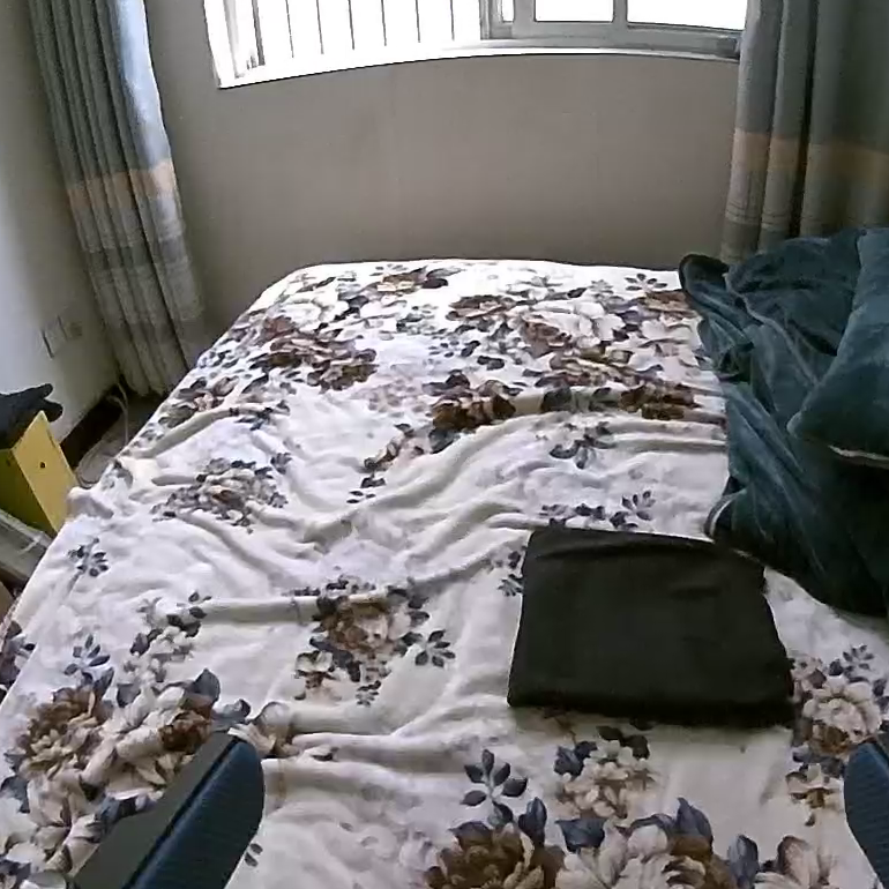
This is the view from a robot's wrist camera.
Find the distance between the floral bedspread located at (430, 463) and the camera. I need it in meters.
1.011m
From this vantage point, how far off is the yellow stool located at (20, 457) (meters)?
1.326m
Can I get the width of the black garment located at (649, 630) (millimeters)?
300mm
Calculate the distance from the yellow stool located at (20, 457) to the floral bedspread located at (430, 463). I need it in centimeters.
113.1cm
